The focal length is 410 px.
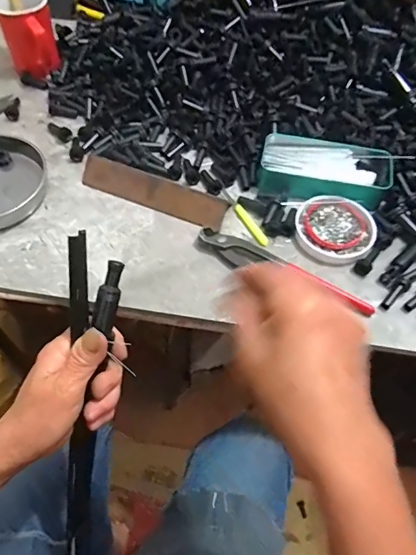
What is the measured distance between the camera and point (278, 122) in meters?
0.56

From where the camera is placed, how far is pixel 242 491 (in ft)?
1.68

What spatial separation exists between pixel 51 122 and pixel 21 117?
0.04 metres

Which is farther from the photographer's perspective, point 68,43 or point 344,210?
point 68,43

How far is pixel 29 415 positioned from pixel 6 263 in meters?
0.21

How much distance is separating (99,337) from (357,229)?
13.39 inches

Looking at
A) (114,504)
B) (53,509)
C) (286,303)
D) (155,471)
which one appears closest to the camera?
(286,303)

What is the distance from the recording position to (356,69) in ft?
2.08

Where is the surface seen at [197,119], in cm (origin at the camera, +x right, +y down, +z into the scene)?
(-1.6, -21.7, 59.0)

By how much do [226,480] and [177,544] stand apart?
99 millimetres

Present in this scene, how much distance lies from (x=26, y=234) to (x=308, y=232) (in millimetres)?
330

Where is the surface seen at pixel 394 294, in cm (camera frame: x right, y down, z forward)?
(19.8, 1.9, 45.2)

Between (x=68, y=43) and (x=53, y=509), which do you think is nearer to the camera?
(x=53, y=509)

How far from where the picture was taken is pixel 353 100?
61.1 cm

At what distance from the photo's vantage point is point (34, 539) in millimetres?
456

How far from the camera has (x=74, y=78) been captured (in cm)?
62.5

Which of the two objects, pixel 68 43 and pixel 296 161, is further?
pixel 68 43

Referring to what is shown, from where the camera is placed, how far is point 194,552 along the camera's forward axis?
453 millimetres

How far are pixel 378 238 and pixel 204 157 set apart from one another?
24.0 centimetres

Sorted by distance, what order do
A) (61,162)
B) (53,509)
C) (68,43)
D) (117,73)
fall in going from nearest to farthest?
(53,509)
(61,162)
(117,73)
(68,43)

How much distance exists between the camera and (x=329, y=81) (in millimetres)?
622

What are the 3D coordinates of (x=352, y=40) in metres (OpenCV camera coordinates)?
(0.216, -0.355, 0.666)

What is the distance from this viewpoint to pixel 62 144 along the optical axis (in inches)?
22.03
